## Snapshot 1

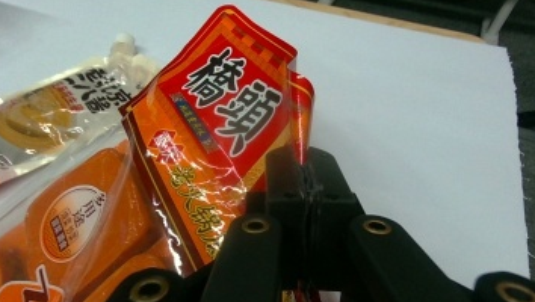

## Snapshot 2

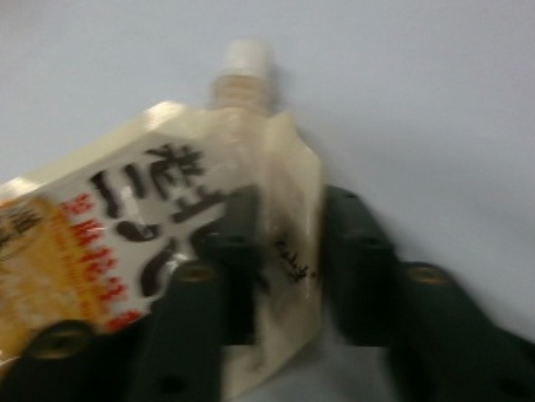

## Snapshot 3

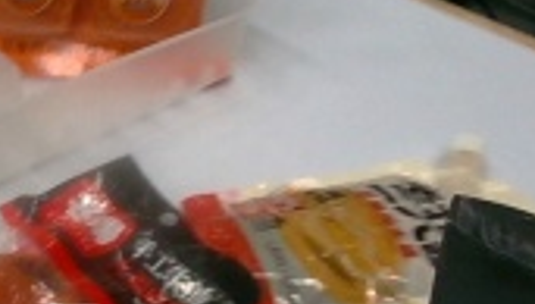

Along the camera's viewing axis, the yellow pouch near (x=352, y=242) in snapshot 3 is 12.4 inches out.
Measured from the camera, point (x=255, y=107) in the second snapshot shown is 4.7 inches away.
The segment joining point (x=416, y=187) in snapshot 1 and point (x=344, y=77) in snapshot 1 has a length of 4.8 inches.
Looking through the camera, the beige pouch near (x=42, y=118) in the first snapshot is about 9.3 inches away.
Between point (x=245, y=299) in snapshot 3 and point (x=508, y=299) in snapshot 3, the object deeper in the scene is point (x=245, y=299) in snapshot 3.
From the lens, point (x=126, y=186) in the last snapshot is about 12.4 inches away.
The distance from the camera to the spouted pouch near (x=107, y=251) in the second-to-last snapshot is 3.8 inches.
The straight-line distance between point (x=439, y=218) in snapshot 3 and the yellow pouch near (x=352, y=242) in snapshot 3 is 2.1 inches.
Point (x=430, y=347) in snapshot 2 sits 2.2 inches from the camera.
